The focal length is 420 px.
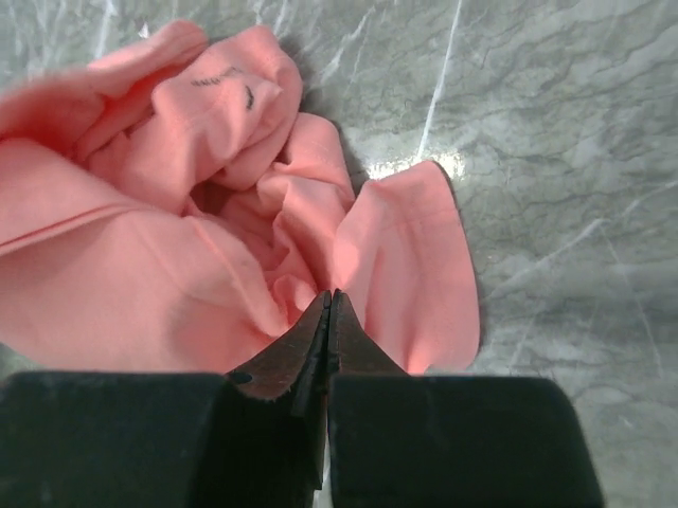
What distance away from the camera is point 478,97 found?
0.617ft

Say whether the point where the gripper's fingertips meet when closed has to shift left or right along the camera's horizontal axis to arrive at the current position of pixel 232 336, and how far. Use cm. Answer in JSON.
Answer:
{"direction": "left", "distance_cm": 4.5}

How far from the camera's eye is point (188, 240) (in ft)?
0.542

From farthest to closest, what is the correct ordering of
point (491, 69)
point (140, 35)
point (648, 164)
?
point (140, 35) → point (491, 69) → point (648, 164)

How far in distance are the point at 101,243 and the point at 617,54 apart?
0.217m

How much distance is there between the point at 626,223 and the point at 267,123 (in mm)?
166

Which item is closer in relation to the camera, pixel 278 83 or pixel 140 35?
pixel 278 83

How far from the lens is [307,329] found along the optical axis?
10.8 cm

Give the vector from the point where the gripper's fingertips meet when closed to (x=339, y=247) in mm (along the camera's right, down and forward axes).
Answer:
(2, -21, 21)

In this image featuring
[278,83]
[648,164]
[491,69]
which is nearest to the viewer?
[648,164]

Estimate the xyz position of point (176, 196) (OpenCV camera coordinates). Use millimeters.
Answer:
(-77, -25, 187)

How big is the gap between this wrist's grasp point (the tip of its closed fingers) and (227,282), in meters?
0.047

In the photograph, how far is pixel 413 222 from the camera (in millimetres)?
200

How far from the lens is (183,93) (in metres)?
0.191

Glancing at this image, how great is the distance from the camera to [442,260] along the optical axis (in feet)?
0.654

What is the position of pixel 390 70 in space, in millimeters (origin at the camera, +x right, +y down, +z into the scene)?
(21, -90, 205)

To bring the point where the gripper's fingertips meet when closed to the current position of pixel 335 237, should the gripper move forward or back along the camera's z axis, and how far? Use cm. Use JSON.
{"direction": "forward", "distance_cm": 2.4}

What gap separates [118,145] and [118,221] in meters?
0.054

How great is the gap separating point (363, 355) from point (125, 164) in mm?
160

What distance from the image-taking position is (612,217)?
0.169 meters

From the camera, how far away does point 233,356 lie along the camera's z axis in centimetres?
18.2

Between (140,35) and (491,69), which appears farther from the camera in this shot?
(140,35)

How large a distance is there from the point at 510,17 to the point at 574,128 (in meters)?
0.056

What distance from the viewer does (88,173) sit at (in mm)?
175

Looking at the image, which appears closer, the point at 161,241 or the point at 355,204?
the point at 161,241

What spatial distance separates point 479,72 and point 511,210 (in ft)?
0.209

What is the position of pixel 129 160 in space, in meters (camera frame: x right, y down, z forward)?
(-0.101, -0.043, 0.192)
